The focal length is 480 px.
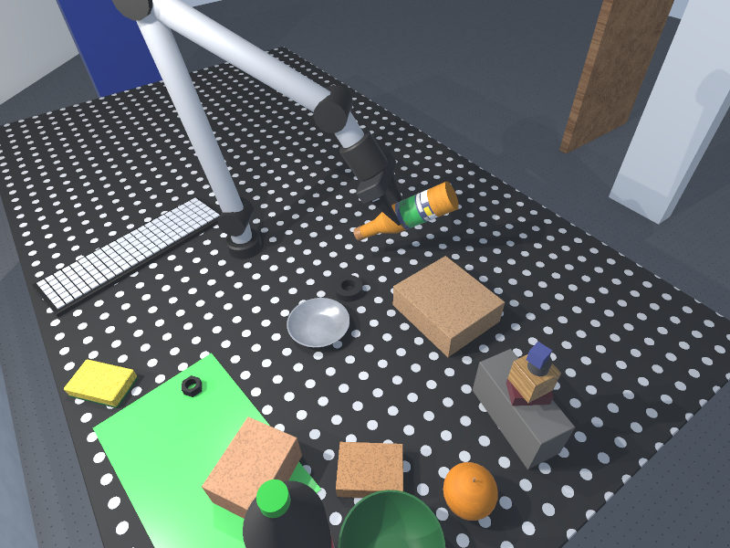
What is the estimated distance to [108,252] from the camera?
1138 mm

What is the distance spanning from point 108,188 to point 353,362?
0.917 metres

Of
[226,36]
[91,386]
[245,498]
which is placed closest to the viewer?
[245,498]

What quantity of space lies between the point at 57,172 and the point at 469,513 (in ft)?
4.710

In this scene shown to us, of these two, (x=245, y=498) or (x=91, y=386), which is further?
(x=91, y=386)

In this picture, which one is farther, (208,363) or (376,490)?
(208,363)

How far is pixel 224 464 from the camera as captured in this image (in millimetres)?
723

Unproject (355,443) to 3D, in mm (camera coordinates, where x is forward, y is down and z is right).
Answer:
(776, 273, -15)

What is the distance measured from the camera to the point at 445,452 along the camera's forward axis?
79.5cm

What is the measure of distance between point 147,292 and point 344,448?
58.9 centimetres

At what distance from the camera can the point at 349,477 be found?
0.739m

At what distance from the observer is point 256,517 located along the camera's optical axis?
474 mm

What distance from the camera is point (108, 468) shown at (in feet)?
2.600

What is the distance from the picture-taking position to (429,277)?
3.253ft

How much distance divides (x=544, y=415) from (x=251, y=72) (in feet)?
2.437

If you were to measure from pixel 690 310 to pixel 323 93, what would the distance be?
0.853 m

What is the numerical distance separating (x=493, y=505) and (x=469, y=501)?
39mm

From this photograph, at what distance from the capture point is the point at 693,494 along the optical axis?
134.0cm

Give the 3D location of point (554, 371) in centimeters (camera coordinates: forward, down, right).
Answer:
(70.8, 14.3, 27.9)

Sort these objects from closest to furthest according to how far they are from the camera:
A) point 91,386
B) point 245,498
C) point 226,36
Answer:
point 245,498, point 226,36, point 91,386

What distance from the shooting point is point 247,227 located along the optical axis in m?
1.106

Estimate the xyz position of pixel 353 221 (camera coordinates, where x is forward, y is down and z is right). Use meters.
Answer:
(1.220, -0.133, -0.029)
